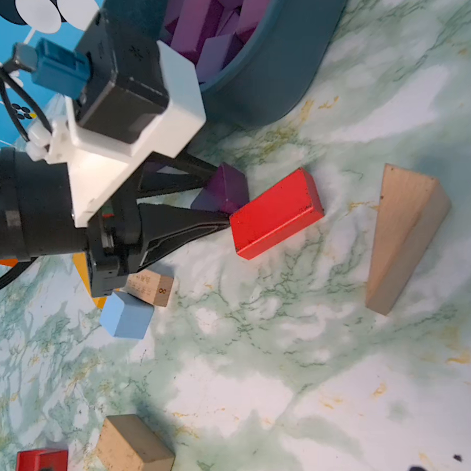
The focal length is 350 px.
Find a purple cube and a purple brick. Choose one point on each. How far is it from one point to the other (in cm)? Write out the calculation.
Purple cube: at (223, 196), depth ≈ 24.9 cm
Purple brick: at (202, 9), depth ≈ 25.8 cm
Offset across the image ≈ 13.1 cm
Depth offset = 25.8 − 24.9 = 0.9 cm
Straight-line distance = √(offset across the image² + depth offset²) = √(13.1² + 0.9²) = 13.1 cm
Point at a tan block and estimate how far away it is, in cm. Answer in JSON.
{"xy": [132, 452], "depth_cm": 24.4}
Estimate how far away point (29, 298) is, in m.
0.480
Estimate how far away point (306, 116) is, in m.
0.237
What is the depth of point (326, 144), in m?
0.222
